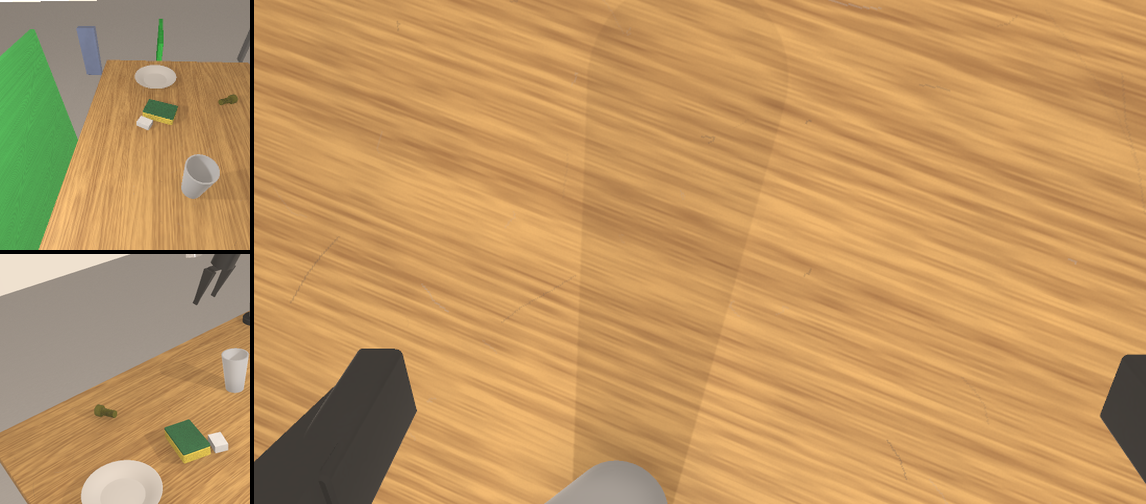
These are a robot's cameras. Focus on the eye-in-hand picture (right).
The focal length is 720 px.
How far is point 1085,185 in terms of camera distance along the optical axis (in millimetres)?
292

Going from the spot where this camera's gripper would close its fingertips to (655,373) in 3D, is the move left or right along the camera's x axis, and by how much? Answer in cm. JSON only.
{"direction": "left", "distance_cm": 3.0}

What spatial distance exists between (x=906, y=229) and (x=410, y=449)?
257mm

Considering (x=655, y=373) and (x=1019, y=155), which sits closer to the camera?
(x=1019, y=155)

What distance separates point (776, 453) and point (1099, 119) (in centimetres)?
19.4

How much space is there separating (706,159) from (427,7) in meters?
0.149

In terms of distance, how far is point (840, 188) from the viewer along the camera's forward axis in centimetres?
30.9

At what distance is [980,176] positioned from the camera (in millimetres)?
298

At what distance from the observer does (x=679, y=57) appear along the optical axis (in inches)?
12.44

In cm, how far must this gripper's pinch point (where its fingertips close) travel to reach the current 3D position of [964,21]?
23.8

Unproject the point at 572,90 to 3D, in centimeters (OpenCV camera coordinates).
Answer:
(-5.8, -7.3, 32.6)

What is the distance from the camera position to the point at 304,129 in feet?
1.149

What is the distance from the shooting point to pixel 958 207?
0.301 meters

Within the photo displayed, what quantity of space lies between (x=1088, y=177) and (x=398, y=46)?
310mm

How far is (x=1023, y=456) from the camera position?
11.98 inches

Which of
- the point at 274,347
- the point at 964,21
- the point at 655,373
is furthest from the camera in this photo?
the point at 274,347

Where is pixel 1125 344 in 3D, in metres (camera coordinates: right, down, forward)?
(0.174, 0.038, 0.294)

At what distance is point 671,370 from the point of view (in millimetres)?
328

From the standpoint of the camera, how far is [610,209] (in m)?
0.327

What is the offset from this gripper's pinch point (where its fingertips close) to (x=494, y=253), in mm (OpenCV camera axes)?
(-105, -20, 227)

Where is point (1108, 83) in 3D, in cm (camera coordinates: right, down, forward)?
(16.3, -6.7, 28.8)

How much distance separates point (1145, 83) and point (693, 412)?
0.758 feet

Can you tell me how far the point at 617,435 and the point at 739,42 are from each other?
187 mm

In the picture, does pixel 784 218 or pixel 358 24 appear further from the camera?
pixel 358 24

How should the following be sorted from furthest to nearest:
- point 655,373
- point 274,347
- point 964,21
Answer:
point 274,347, point 655,373, point 964,21

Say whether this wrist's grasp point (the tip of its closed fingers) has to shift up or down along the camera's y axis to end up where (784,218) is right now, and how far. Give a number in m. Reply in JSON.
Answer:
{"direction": "up", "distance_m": 0.035}

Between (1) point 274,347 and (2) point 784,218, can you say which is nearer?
(2) point 784,218
